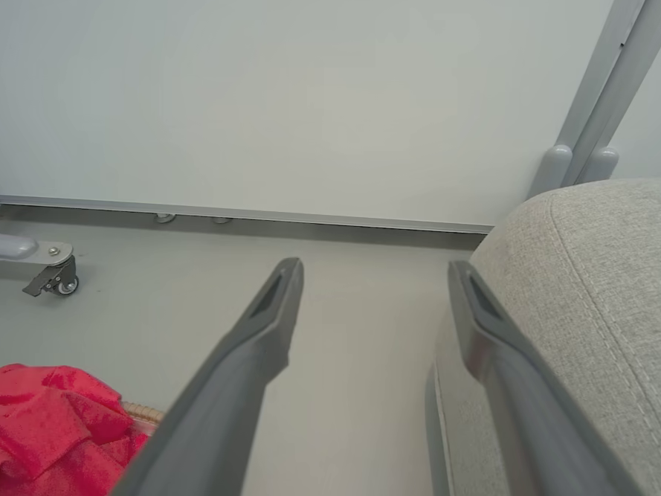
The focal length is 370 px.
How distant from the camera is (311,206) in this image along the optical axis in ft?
2.03

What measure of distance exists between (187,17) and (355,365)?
0.49 metres

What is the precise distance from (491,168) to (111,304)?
627mm

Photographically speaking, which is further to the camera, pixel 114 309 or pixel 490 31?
pixel 114 309

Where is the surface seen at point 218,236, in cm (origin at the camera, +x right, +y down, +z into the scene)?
(-21.0, -2.1, 71.2)

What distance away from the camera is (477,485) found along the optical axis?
0.785 feet

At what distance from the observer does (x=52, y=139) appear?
58.0cm

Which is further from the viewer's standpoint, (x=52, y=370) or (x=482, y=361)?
(x=52, y=370)

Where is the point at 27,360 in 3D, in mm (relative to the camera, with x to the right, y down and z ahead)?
(-424, 158, 537)

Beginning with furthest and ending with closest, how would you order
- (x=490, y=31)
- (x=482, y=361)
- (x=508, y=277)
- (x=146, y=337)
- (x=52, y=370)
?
1. (x=146, y=337)
2. (x=490, y=31)
3. (x=52, y=370)
4. (x=508, y=277)
5. (x=482, y=361)

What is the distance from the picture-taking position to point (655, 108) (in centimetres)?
43.5

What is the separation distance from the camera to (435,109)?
1.565 ft

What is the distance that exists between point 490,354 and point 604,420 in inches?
5.25

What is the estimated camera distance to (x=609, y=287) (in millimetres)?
187

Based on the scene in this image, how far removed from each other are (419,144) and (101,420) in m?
0.48

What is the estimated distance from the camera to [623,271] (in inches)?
7.43

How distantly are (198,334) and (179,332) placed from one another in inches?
1.09

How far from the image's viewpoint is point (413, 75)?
1.475 ft

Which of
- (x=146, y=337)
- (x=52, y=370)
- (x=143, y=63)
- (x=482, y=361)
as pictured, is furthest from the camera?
(x=146, y=337)

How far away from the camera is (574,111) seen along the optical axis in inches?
17.89

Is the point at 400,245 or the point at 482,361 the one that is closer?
the point at 482,361

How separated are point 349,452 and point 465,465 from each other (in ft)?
0.66

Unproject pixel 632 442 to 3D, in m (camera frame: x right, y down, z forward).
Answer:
(0.130, 0.084, 0.144)
